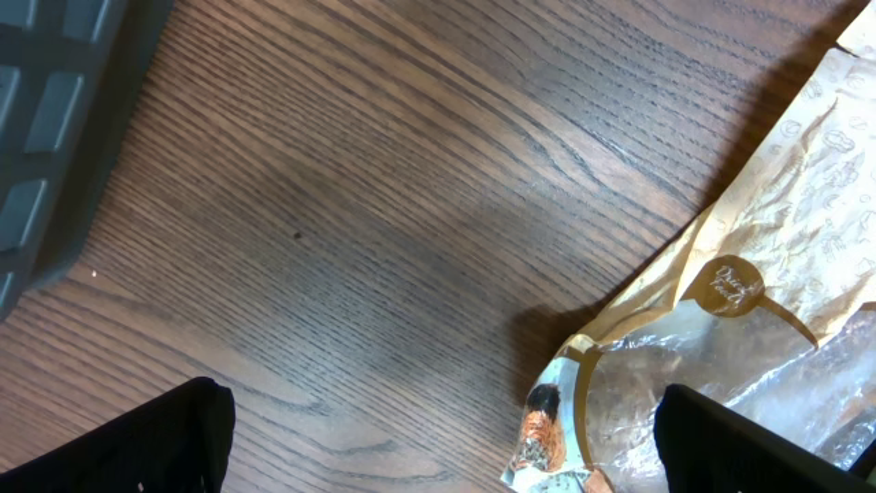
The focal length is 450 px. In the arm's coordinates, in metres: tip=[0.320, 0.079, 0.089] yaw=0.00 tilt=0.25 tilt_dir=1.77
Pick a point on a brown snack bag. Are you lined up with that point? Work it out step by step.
Brown snack bag: at (741, 321)
Where the gripper would land: (450, 278)
Gap right in the picture ≈ 0.106 m
Gap up in the picture ≈ -0.005 m
Picture right, in the arm's axes = (cos(yaw), sin(yaw)) = (cos(0.00), sin(0.00)) = (1.000, 0.000)
Picture up, in the arm's axes = (-sin(yaw), cos(yaw)) = (0.000, 1.000)
Move = gap right × picture right + gap up × picture up = 0.106 × (1.000, 0.000) + (-0.005) × (0.000, 1.000) = (0.106, -0.005) m
New position = tip + move = (0.320, 0.079) + (0.106, -0.005) = (0.426, 0.074) m
Distance to move = √(0.106² + (-0.005)²) = 0.106 m
Lined up (within 0.02 m)? 0.106 ≥ 0.02, so no
